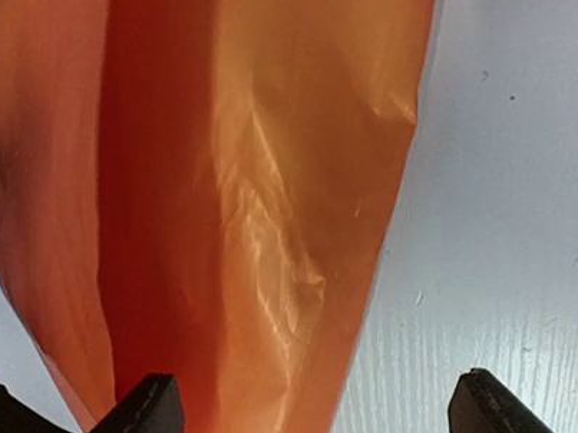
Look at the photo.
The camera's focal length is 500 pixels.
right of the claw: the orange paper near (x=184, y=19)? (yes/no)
no
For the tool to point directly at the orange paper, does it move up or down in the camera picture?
up
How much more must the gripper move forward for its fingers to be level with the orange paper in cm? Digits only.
14.1
